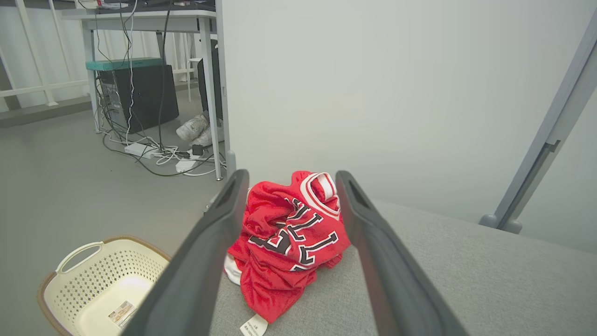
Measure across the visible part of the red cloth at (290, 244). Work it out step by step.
Physical size ≈ 15.6 cm
Edges: (269, 182), (305, 288)
Size in pixels = √((305 - 269)² + (288 - 182)²) = 112 px
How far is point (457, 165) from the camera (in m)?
0.684
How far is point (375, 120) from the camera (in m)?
0.727
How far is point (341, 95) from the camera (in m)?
0.740
